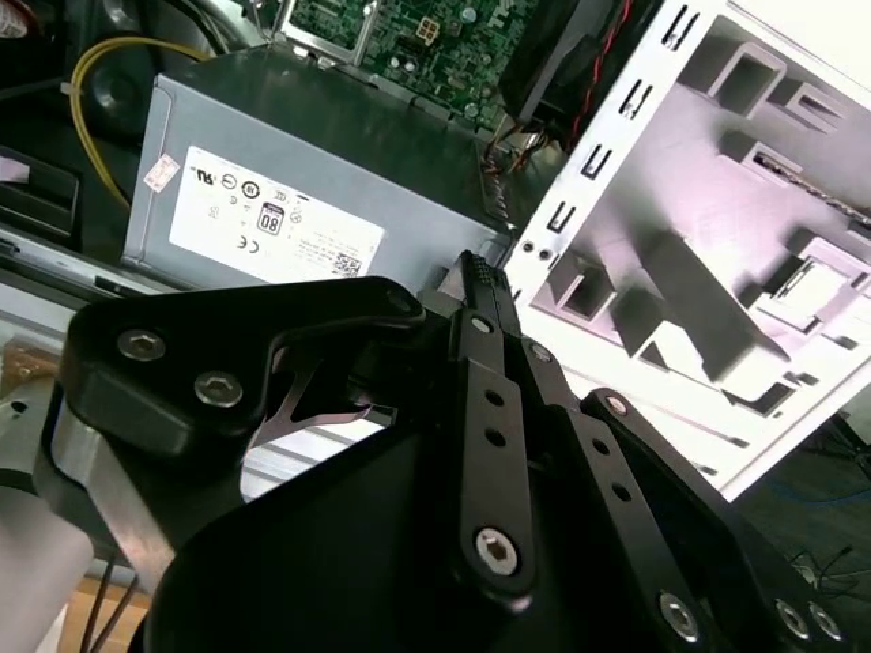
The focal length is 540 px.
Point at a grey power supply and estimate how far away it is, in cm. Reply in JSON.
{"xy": [286, 173], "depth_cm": 20.0}
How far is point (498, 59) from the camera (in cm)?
30.4
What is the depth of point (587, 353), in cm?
43.0
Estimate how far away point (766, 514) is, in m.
1.761
